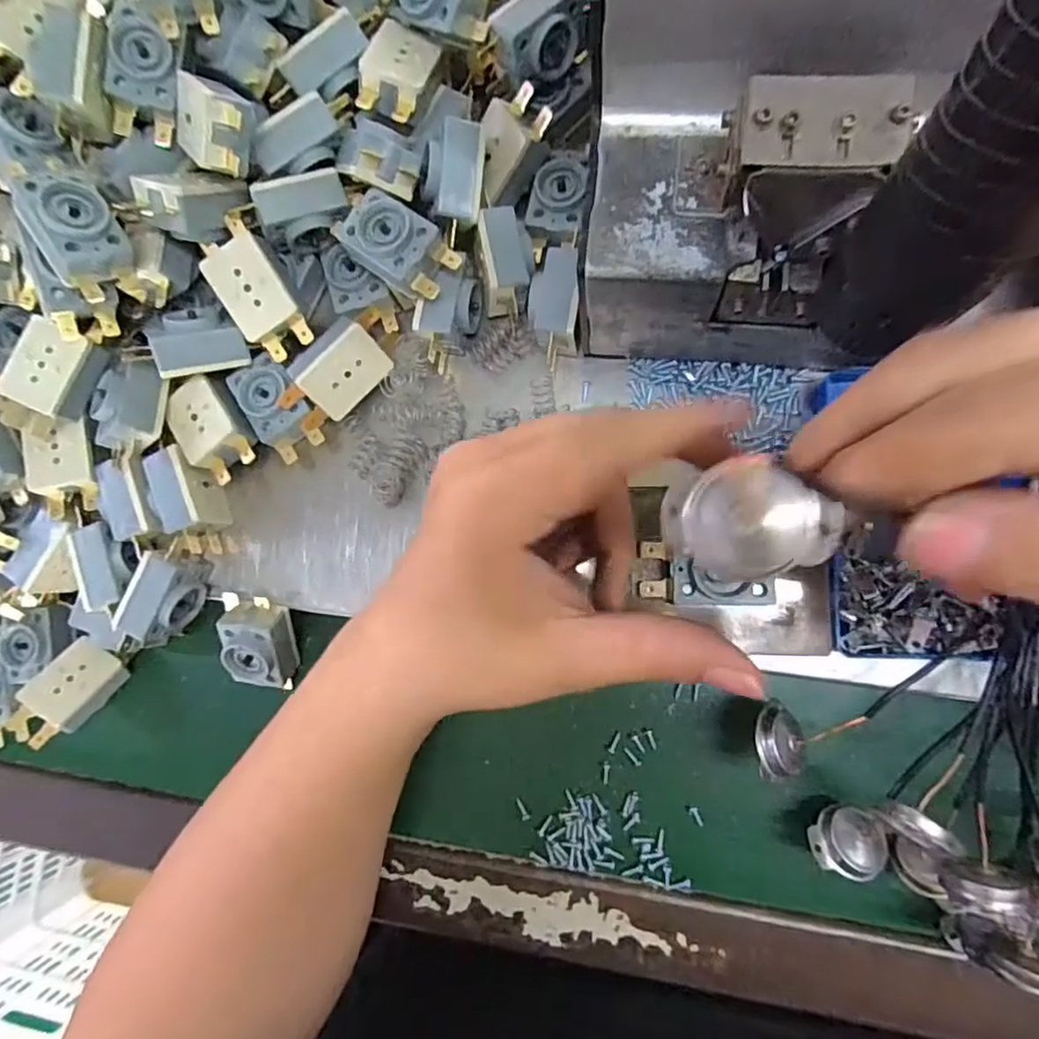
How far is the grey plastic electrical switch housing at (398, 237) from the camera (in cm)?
25.0
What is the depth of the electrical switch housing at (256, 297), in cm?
26.1
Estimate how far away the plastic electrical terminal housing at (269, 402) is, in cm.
27.4
